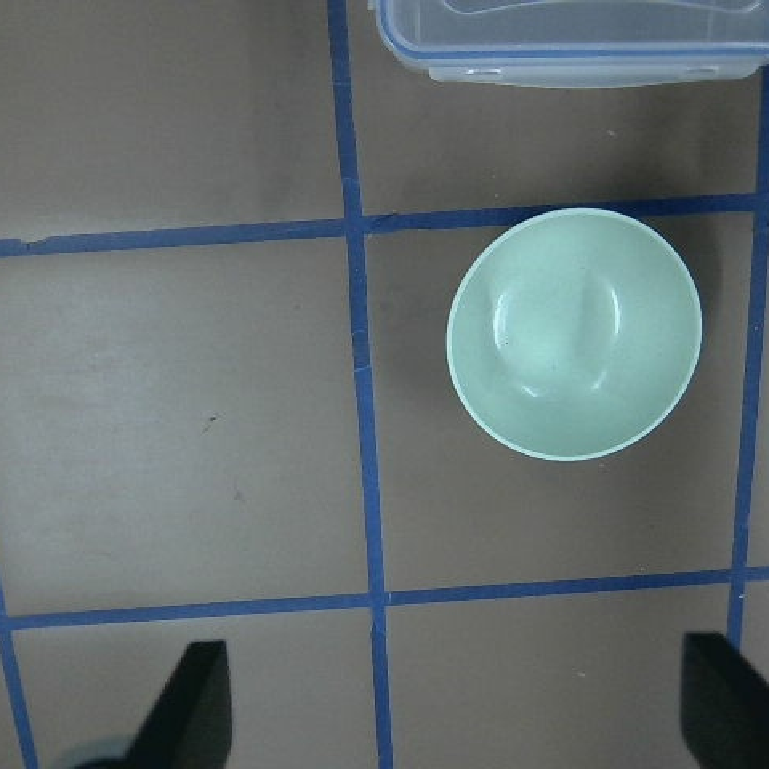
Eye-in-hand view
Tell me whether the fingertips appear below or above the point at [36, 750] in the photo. above
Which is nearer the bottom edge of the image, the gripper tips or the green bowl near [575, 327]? the gripper tips
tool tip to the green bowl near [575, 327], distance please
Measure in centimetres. 31.2
